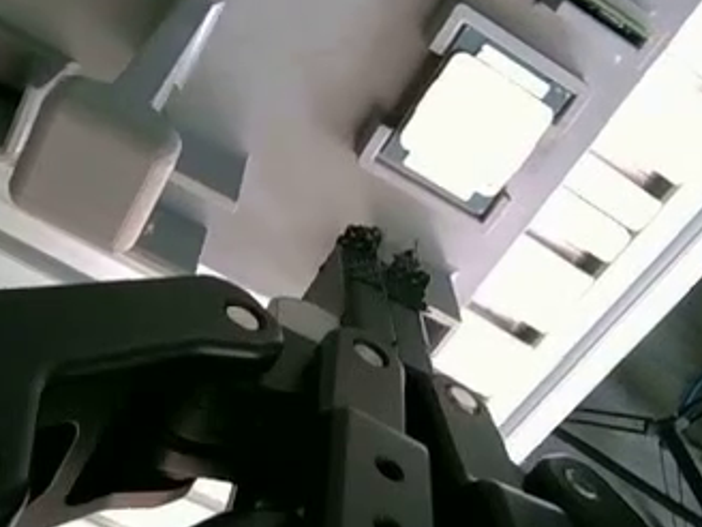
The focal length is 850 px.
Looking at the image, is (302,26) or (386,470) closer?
(386,470)

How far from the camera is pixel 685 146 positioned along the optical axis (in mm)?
337

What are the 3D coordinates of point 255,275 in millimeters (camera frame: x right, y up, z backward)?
(-39, -5, -347)

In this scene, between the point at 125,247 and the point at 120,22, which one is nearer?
the point at 125,247

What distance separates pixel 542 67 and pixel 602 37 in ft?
0.072

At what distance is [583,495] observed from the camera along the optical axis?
0.114m

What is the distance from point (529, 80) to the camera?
305mm

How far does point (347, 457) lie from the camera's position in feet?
0.295

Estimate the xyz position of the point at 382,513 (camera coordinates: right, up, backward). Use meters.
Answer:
(0.003, -0.025, -0.084)

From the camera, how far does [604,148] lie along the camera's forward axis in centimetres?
33.6

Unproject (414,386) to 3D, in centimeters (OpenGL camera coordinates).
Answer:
(1.0, -1.9, -13.1)

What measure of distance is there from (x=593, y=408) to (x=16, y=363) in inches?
56.94

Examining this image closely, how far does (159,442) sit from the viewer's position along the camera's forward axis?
0.107m

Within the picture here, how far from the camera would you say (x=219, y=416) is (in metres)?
0.108

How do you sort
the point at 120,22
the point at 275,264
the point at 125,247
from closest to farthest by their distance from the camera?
the point at 125,247, the point at 120,22, the point at 275,264

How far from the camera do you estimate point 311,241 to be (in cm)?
34.0

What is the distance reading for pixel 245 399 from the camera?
0.357 feet

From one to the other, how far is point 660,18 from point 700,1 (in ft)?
0.045

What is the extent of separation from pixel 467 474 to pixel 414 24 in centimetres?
22.5

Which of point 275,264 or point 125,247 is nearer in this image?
point 125,247

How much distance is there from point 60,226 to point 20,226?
0.567 ft

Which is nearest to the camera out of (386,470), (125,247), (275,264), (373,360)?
(386,470)
